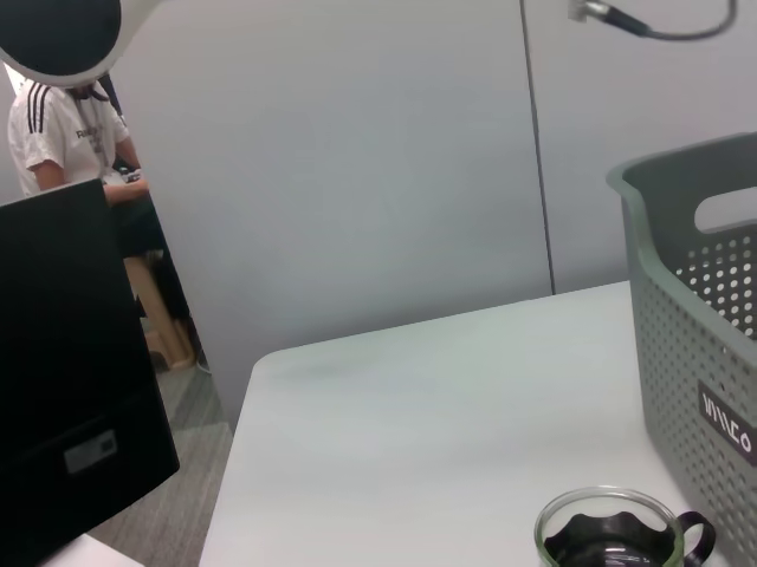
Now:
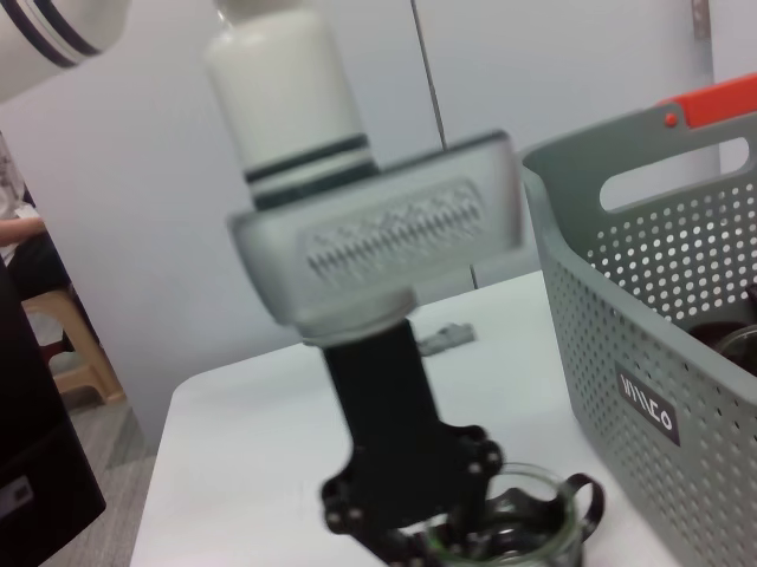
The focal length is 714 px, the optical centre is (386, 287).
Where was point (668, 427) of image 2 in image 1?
[748, 449]
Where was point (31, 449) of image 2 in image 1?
[120, 404]
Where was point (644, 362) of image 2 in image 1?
[729, 383]
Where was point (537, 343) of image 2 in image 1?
[612, 354]
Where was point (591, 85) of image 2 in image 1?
[691, 103]
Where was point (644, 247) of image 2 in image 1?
[733, 270]
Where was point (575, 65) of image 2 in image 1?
[676, 81]
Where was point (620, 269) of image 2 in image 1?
[707, 290]
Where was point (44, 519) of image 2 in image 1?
[124, 470]
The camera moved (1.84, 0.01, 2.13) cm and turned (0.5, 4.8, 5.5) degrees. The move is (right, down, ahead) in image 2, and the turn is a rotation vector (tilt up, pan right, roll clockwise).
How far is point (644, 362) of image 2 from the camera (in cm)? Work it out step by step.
Match in image 1: (729, 383)
Lens distortion: small
With the camera's turn undone = (729, 383) rotated by (-0.5, -4.8, -5.5) degrees = (666, 356)
Parallax in x = 666 - 644 = 22 px
Pixels from centre = 666 - 386 = 280 px
Depth = (focal length · move right - pixels from centre · move ahead) / parallax = (714 · 1.84 - 280 · 2.13) / 22 = (1313.76 - 596.4) / 22 = 717.36 / 22 = 32.6 cm
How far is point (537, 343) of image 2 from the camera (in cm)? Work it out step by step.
Match in image 1: (612, 354)
Lens distortion: small
With the camera's turn undone = (612, 354) rotated by (-0.5, -4.8, -5.5) degrees = (553, 340)
Parallax in x = 553 - 537 = 16 px
Pixels from centre = 553 - 386 = 167 px
Depth = (focal length · move right - pixels from centre · move ahead) / parallax = (714 · 1.84 - 167 · 2.13) / 16 = (1313.76 - 355.71) / 16 = 958.05 / 16 = 59.9 cm
